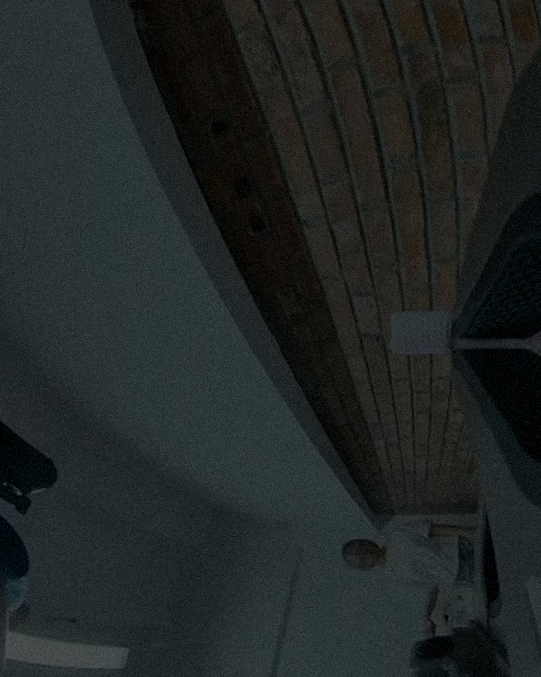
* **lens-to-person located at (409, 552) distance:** 1.1 m
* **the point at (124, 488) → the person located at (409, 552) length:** 2.0 m
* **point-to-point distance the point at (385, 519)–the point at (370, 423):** 1.5 m
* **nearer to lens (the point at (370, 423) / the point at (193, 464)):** the point at (370, 423)
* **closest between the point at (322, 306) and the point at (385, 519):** the point at (322, 306)
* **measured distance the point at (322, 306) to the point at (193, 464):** 1.2 m
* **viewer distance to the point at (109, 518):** 1.7 m
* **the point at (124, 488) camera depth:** 1.8 m
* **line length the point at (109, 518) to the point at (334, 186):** 2.5 m
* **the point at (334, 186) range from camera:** 0.4 m
